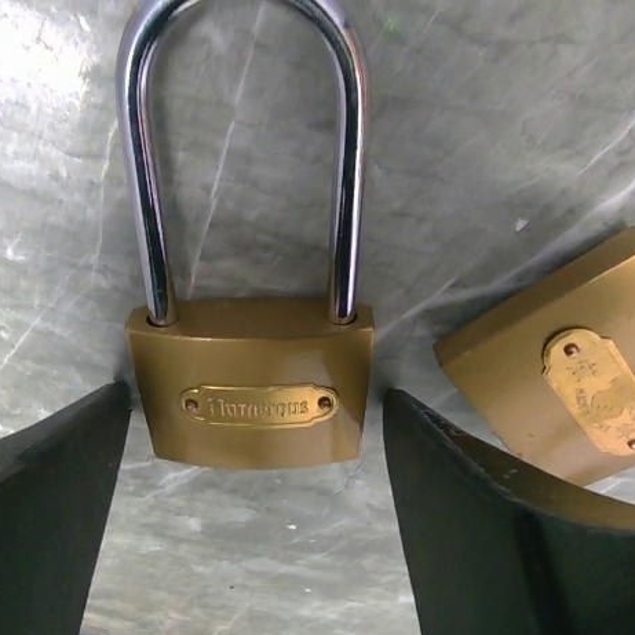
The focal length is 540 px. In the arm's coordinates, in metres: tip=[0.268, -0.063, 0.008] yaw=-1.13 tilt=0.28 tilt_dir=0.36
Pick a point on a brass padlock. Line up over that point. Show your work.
Brass padlock: at (252, 382)
Going straight down, the gripper lands at: (255, 398)
Gap right in the picture ≈ 0.000 m
Gap up in the picture ≈ 0.017 m
Picture right, in the arm's axes = (cos(yaw), sin(yaw)) = (cos(-1.13), sin(-1.13)) = (0.427, -0.904)
Picture up, in the arm's axes = (-sin(yaw), cos(yaw)) = (0.904, 0.427)
Move = gap right × picture right + gap up × picture up = 0.000 × (0.427, -0.904) + 0.017 × (0.904, 0.427) = (0.015, 0.007) m
Goal = tip + move = (0.268, -0.063) + (0.015, 0.007) = (0.283, -0.056) m
Distance to move = √(0.015² + 0.007²) = 0.017 m
Lined up to begin with (within 0.02 m)? 0.017 < 0.02, so yes
